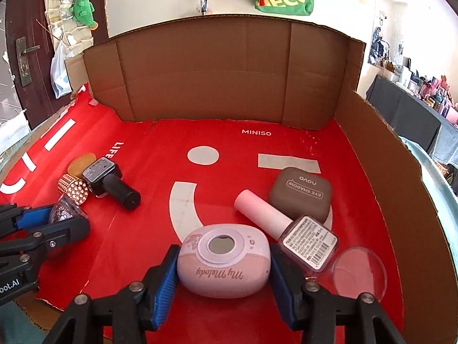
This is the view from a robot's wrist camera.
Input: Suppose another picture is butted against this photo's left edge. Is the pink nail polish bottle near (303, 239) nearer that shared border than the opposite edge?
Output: No.
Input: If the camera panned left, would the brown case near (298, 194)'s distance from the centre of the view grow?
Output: Yes.
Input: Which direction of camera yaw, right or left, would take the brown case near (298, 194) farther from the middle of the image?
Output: Left.
